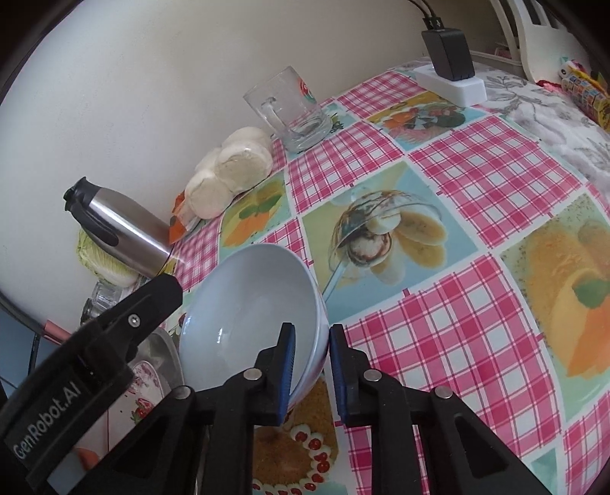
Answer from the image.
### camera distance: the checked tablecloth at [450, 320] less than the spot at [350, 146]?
yes

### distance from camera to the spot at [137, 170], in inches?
About 16.6 in.

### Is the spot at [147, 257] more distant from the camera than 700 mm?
no

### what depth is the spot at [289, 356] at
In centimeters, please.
It's roughly 9.2 cm from the lens.

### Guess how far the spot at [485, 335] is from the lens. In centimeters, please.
Its depth is about 9.6 cm.

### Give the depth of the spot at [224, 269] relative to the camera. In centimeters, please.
15.9 cm, roughly.

